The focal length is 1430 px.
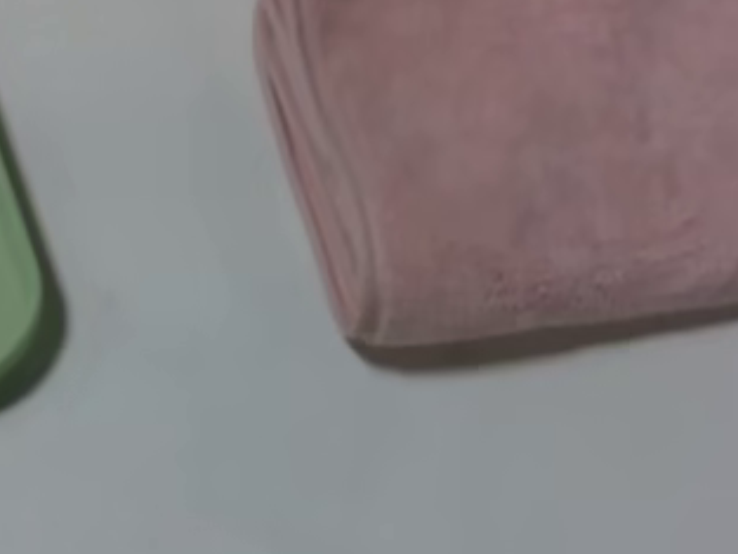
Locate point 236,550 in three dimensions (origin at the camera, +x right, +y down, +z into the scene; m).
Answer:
(-0.034, 0.071, 0.371)

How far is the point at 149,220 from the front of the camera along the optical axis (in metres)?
0.427

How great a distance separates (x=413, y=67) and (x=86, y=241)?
11.3 centimetres

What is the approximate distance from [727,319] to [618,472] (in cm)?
6.6

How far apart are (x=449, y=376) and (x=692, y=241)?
0.081 m

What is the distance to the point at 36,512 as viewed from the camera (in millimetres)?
370

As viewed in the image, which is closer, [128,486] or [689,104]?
[128,486]

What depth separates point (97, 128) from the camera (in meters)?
0.444

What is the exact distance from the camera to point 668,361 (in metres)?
0.420

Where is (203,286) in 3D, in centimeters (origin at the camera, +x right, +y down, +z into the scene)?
(-4.8, 0.3, 41.5)

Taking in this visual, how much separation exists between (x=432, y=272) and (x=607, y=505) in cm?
8.0

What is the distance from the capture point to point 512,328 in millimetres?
402

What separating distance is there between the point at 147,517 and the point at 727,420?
0.547ft

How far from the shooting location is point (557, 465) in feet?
1.300

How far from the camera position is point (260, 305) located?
41.4cm

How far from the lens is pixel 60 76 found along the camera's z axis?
17.89 inches

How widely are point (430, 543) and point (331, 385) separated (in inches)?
2.12

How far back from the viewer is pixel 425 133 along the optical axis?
42.6 centimetres

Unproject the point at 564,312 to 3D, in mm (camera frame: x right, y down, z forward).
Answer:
(55, 10, 405)

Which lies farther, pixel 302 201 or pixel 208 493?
pixel 302 201
